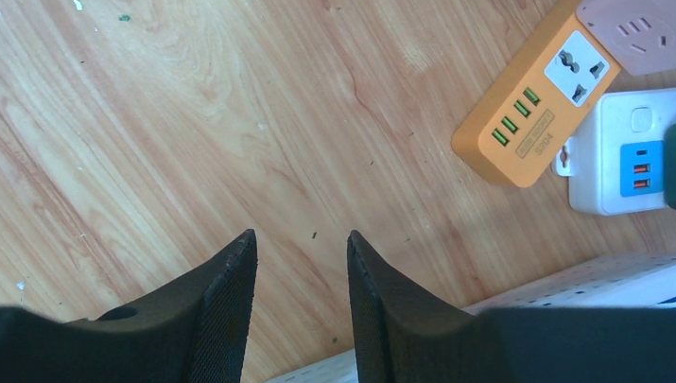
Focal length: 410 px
Between pixel (290, 290) and pixel (556, 270), the one that lies farther from the camera is pixel (556, 270).
The camera sees pixel (448, 230) at a depth of 11.0 inches.
In this photo, of pixel (22, 367) and pixel (259, 251), the one closer to the camera is pixel (22, 367).
